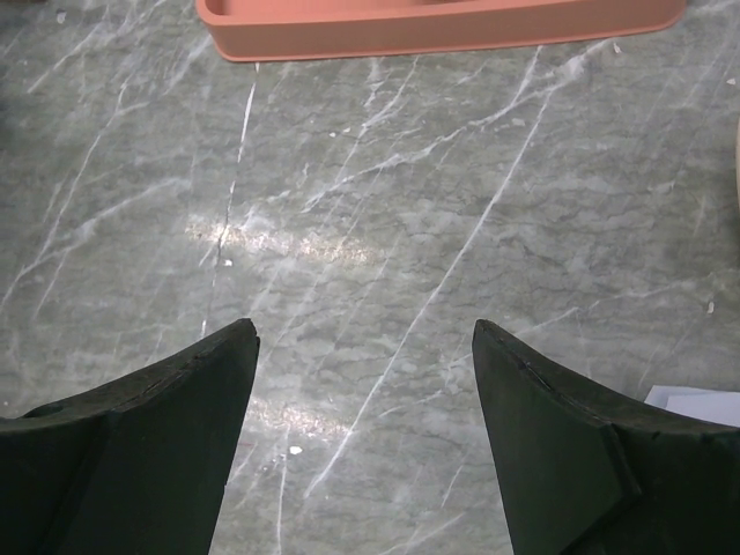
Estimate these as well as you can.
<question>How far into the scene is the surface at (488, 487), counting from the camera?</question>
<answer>About 29.7 cm.</answer>
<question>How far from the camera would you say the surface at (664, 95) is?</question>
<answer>About 30.5 cm.</answer>
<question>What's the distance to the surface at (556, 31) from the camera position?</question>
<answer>About 31.0 cm.</answer>
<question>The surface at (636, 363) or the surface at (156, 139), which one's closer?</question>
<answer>The surface at (636, 363).</answer>
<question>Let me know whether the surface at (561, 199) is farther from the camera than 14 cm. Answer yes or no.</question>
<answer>Yes.</answer>
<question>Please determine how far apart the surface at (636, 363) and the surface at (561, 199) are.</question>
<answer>About 11.8 cm.</answer>
